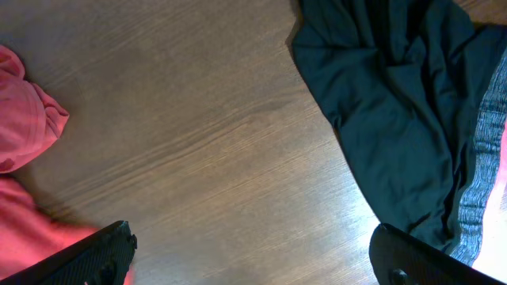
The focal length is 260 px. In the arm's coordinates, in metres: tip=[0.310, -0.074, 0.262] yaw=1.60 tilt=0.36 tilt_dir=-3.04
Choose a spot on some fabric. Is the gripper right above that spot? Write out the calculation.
Fabric: pixel (34, 117)
Spot straight below the gripper: (257, 153)
Offset right in the picture ≈ -0.299 m
Offset up in the picture ≈ 0.049 m
Picture right, in the arm's axes = (cos(yaw), sin(yaw)) = (cos(1.60), sin(1.60)) = (-0.029, 1.000)
Picture up, in the arm's axes = (-sin(yaw), cos(yaw)) = (-1.000, -0.029)
Move = offset right · picture right + offset up · picture up = -0.299 · (-0.029, 1.000) + 0.049 · (-1.000, -0.029) = (-0.040, -0.300) m
Goal = tip + move = (0.310, -0.074) + (-0.040, -0.300) = (0.270, -0.374) m
Distance to move = √((-0.040)² + (-0.300)²) = 0.303 m
Lined up (within 0.02 m)? 0.303 ≥ 0.02, so no
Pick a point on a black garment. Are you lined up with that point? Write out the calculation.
Black garment: pixel (397, 62)
Spot straight below the gripper: (257, 153)
Offset right in the picture ≈ 0.172 m
Offset up in the picture ≈ 0.118 m
Picture right, in the arm's axes = (cos(yaw), sin(yaw)) = (cos(1.60), sin(1.60)) = (-0.029, 1.000)
Picture up, in the arm's axes = (-sin(yaw), cos(yaw)) = (-1.000, -0.029)
Move = offset right · picture right + offset up · picture up = 0.172 · (-0.029, 1.000) + 0.118 · (-1.000, -0.029) = (-0.123, 0.169) m
Goal = tip + move = (0.310, -0.074) + (-0.123, 0.169) = (0.187, 0.095) m
Distance to move = √((-0.123)² + 0.169²) = 0.209 m
Lined up (within 0.02 m)? 0.209 ≥ 0.02, so no
